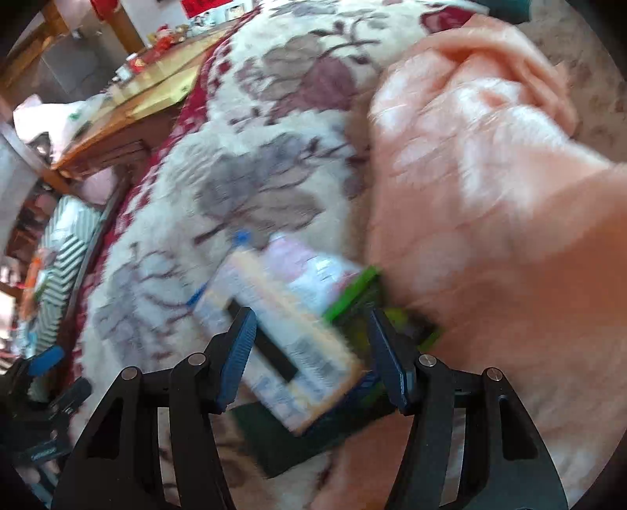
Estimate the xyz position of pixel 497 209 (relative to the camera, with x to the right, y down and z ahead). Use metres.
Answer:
(0.070, -0.017, 0.069)

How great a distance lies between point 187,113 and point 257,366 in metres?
0.401

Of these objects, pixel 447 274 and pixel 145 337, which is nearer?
pixel 447 274

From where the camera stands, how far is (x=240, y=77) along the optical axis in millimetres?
266

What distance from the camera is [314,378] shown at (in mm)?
102

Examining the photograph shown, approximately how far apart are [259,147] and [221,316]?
0.172 meters

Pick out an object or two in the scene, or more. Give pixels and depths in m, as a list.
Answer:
- dark green packet (282, 436): 0.114 m
- pale snack box (282, 334): 0.115 m
- crumpled peach cloth (490, 176): 0.074 m

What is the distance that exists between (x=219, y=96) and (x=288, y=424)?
40.2 cm

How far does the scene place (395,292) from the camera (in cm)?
12.6

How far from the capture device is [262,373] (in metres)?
0.117

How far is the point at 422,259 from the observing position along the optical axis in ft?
0.351

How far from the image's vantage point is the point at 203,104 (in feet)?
1.004

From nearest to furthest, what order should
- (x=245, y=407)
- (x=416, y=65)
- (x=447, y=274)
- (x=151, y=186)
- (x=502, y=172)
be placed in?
(x=502, y=172) < (x=447, y=274) < (x=245, y=407) < (x=416, y=65) < (x=151, y=186)

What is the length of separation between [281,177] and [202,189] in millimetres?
81

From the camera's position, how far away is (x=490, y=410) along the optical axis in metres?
0.045

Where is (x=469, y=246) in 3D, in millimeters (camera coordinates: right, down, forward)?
(66, -4, 85)

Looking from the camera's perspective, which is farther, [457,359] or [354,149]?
[354,149]

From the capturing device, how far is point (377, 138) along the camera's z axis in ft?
0.583
